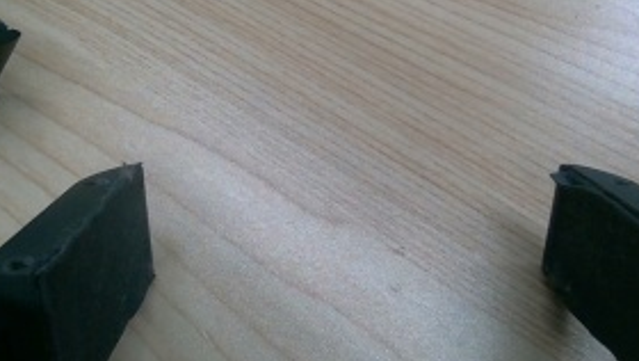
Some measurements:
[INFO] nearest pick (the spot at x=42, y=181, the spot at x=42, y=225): the spot at x=42, y=225
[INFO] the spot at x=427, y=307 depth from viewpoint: 97 mm
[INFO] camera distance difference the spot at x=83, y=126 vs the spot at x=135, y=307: 24 mm
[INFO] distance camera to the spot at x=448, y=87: 121 mm
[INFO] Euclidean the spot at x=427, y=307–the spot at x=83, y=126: 86 mm
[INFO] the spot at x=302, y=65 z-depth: 123 mm
